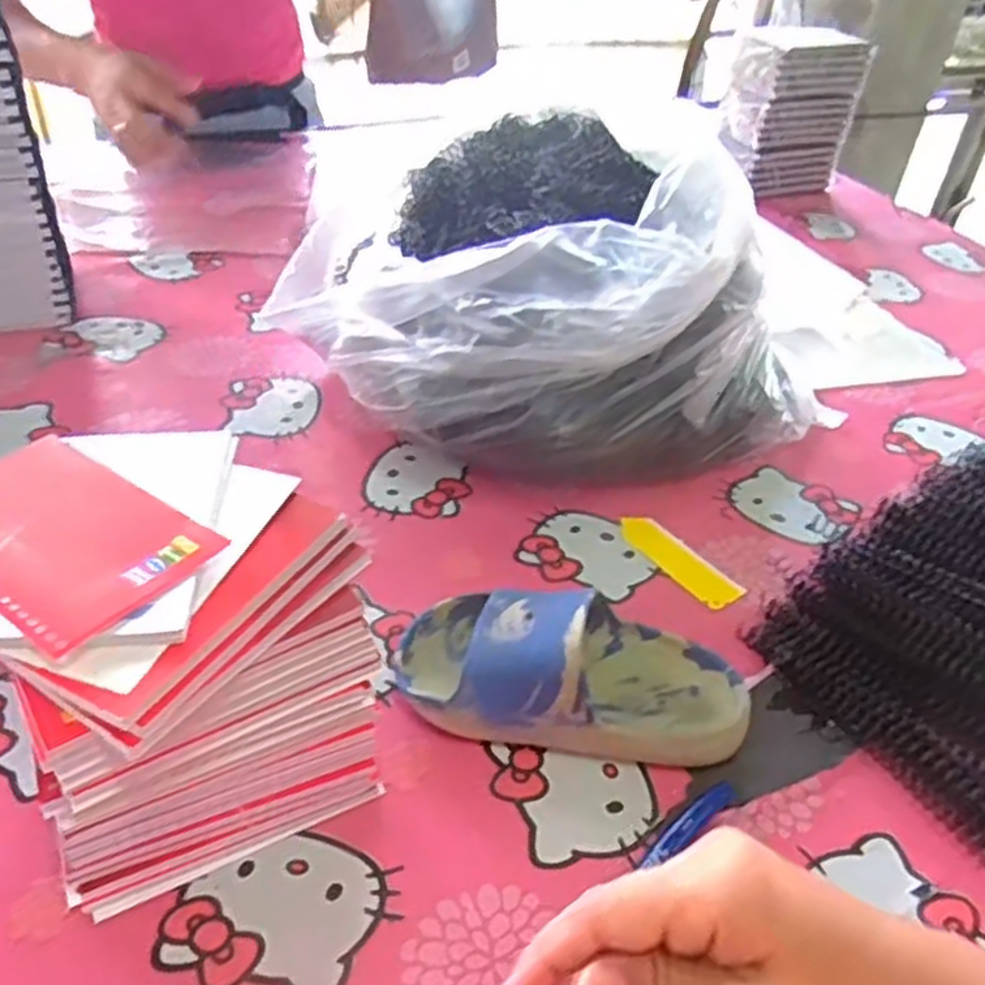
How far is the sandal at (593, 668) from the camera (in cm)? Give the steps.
Edges: (396, 652), (750, 700)
Physical span ≈ 18.3 cm
Span in the image = √((750 − 396)² + (700 − 652)²) = 357 px
Focal length ≈ 870 px
Distance = focal length × physical span ÷ span in the image = 870 × 18.3 ÷ 357 = 44.6 cm
